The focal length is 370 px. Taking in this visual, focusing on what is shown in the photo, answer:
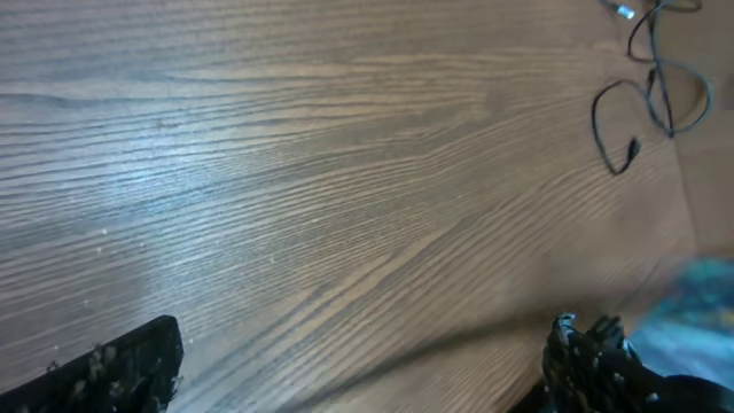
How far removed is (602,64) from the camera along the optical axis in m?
0.57

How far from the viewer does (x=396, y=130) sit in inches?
12.94

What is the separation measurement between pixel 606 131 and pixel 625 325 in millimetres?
288

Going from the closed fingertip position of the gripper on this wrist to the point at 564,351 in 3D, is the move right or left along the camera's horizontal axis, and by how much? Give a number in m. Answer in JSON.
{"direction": "right", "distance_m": 0.047}

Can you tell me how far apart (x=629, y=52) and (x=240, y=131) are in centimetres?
68.8

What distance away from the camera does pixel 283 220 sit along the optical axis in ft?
0.87

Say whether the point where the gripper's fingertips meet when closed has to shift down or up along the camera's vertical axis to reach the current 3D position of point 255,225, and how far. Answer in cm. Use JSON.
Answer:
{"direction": "up", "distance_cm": 2.2}

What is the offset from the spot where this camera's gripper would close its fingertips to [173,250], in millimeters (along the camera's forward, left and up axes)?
(129, 116, 8)

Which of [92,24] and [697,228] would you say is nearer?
[92,24]

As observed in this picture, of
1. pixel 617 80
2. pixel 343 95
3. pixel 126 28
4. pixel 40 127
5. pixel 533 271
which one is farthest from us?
pixel 617 80

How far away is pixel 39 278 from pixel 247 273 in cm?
10.6

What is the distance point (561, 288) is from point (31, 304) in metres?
0.49

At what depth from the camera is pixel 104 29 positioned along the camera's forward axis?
0.21 metres

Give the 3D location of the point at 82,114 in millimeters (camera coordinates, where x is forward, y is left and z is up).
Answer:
(204, 159, 52)

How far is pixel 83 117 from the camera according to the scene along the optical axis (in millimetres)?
205

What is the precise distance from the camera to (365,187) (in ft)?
1.00

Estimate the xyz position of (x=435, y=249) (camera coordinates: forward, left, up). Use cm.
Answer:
(34.2, -6.1, -3.9)

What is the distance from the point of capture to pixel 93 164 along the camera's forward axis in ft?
0.67

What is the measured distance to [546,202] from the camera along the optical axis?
450mm

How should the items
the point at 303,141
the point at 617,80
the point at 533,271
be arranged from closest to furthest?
1. the point at 303,141
2. the point at 533,271
3. the point at 617,80

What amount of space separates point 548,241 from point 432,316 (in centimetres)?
20.3

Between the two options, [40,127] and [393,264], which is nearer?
[40,127]

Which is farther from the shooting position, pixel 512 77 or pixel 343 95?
pixel 512 77

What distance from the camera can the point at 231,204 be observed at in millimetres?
245

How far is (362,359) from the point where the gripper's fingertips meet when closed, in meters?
0.21

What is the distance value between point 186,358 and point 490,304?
11.01 inches

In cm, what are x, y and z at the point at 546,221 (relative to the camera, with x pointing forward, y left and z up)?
(44.6, -21.4, -1.7)
